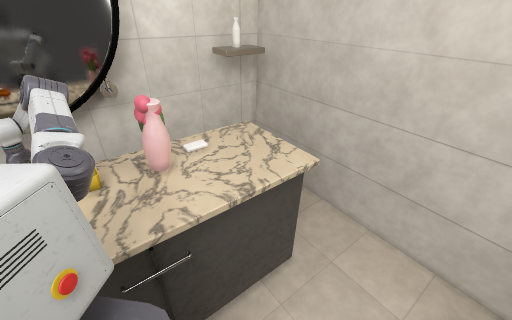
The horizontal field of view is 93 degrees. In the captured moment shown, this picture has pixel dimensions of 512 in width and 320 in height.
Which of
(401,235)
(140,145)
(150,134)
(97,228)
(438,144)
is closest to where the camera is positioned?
(97,228)

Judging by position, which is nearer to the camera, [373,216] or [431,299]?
[431,299]

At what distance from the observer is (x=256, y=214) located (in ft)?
4.20

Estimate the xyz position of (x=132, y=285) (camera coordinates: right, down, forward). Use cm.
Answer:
(-45.8, 46.5, 90.4)

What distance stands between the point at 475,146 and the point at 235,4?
2.03 meters

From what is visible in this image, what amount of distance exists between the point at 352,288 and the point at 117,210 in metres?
1.49

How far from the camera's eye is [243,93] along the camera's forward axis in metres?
2.57

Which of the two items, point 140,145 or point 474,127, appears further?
point 140,145

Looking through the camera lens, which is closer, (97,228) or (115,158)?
(97,228)

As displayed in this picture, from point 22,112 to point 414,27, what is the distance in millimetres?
1855

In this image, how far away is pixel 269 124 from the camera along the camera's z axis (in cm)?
265.7

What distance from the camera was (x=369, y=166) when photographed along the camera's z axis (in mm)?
1847

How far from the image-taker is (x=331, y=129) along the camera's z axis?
2021 millimetres

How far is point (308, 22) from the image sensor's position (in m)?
1.88

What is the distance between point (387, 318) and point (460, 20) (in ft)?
5.45

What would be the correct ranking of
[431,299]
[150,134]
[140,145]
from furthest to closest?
[140,145], [431,299], [150,134]

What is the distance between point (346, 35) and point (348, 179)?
109.3cm

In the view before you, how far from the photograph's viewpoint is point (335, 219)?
2.13 metres

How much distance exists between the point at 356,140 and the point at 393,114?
1.109 feet

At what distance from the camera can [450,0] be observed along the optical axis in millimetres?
1206

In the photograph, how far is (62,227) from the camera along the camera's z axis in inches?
16.04

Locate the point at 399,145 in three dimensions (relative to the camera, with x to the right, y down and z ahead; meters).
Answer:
(0.954, -0.096, 1.621)

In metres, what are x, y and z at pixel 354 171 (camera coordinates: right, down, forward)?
(0.795, 0.093, 1.969)
